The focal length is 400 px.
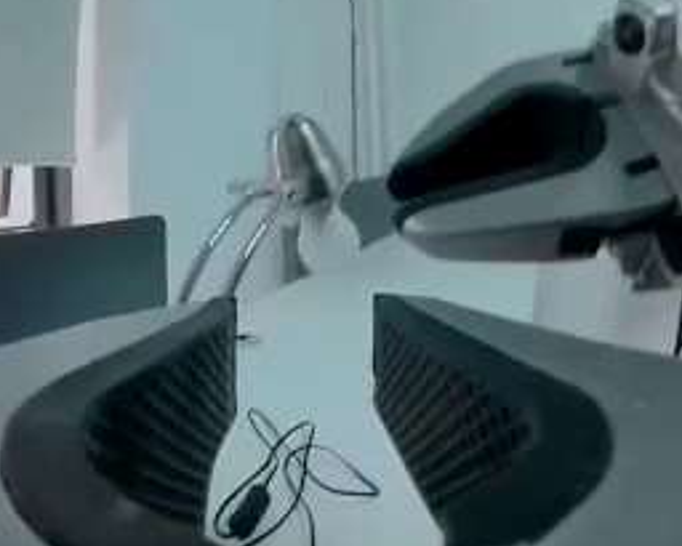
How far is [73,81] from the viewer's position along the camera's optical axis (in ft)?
2.299

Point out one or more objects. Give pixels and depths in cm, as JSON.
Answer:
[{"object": "lamp", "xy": [297, 155], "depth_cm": 26.6}]

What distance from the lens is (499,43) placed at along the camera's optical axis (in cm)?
147.4

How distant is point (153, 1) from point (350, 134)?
1.001 meters

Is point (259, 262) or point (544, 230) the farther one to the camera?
point (259, 262)

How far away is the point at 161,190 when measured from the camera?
2.589 feet

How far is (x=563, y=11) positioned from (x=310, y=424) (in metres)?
1.760

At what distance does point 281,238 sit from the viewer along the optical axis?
1215 mm

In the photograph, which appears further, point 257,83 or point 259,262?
point 259,262

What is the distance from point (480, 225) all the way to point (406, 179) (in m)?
0.047

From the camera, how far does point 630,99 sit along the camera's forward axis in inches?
5.21

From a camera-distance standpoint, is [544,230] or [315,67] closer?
[544,230]

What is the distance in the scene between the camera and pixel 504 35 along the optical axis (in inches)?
57.23

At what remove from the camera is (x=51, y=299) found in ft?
1.840

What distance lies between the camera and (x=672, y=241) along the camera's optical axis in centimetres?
13.1

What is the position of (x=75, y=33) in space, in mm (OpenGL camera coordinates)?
(-594, 475, -664)

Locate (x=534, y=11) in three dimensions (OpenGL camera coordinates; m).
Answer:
(0.865, 1.036, -1.374)

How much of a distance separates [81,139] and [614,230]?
0.937 m
